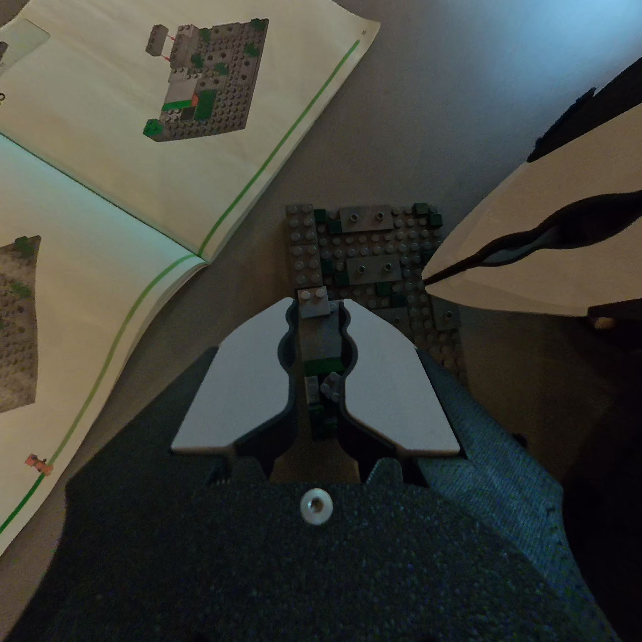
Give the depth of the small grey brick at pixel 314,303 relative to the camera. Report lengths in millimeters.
about 148 mm
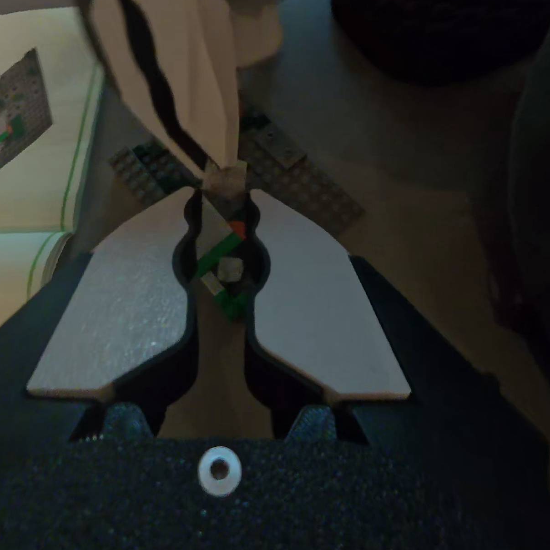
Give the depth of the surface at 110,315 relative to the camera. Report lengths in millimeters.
about 75 mm
